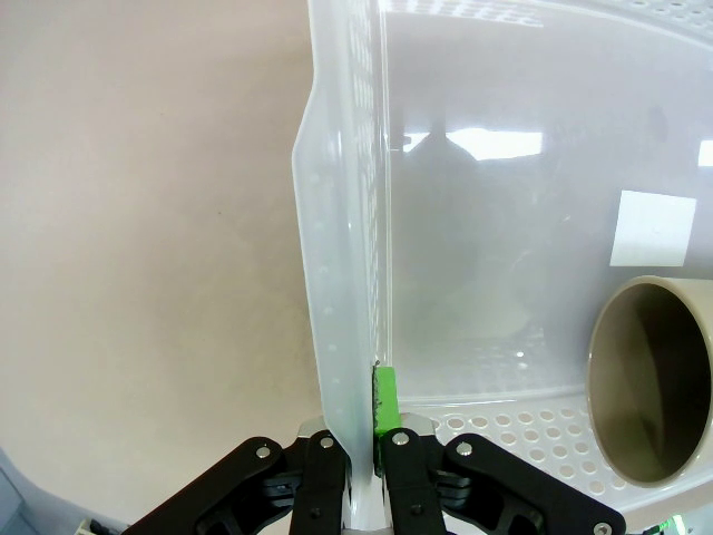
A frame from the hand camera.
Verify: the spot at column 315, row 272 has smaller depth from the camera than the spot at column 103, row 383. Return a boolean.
True
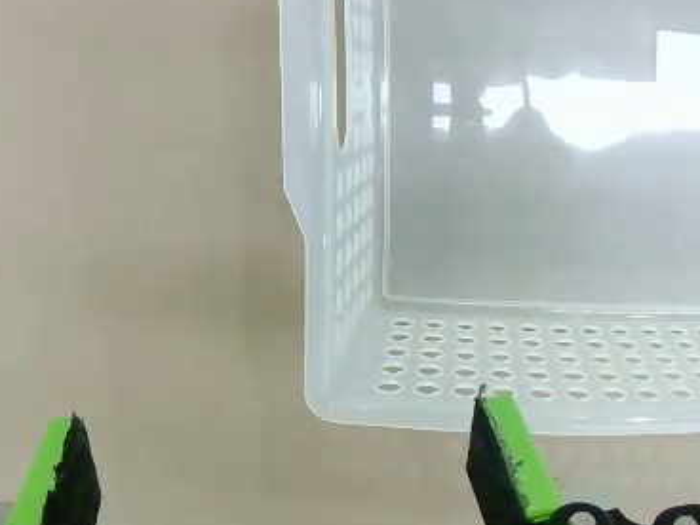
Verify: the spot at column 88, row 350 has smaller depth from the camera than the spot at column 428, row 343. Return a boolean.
False
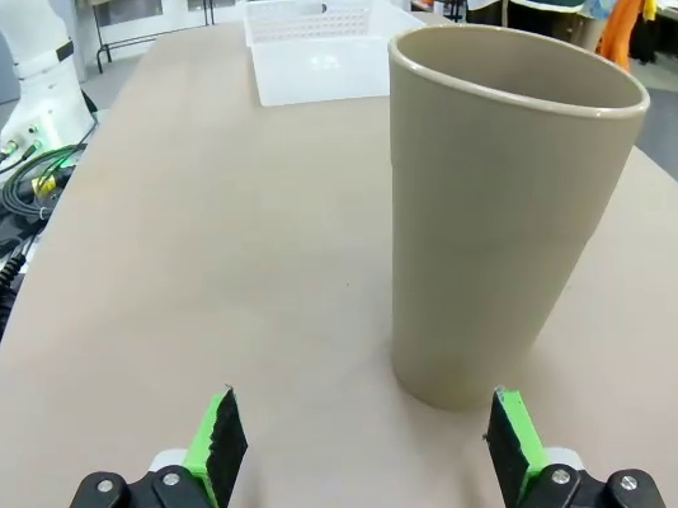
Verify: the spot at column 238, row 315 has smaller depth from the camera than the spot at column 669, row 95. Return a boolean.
True
